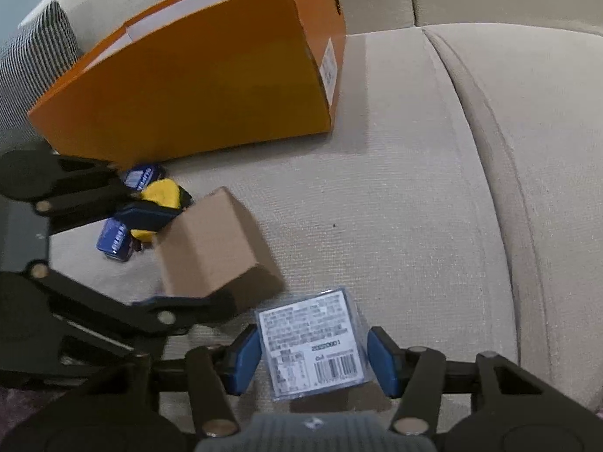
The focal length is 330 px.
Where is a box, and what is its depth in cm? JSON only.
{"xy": [213, 248], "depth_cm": 16.5}
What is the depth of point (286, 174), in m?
0.230
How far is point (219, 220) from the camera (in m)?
0.171
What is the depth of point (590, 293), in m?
0.146
